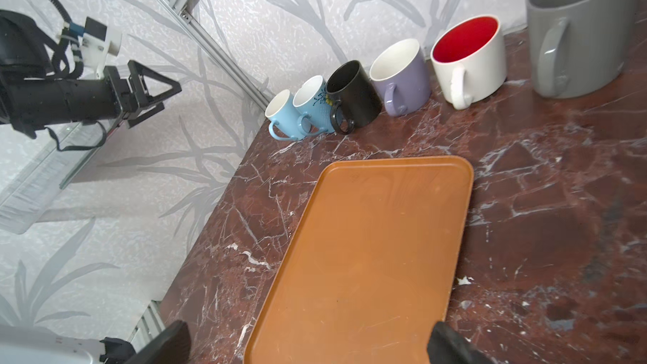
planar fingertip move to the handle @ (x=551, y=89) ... 268 mm right; 64 mm up.
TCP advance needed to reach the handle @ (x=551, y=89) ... 214 mm.
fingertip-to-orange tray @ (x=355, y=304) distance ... 261 mm.
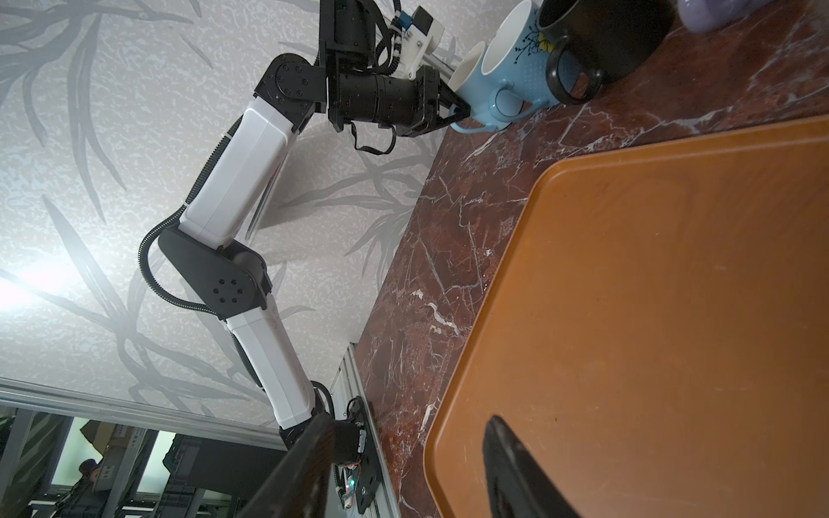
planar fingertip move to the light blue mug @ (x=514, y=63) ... 135 mm right; 128 mm up.
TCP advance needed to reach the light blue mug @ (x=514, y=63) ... 343 mm.
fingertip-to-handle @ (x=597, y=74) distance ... 385 mm.
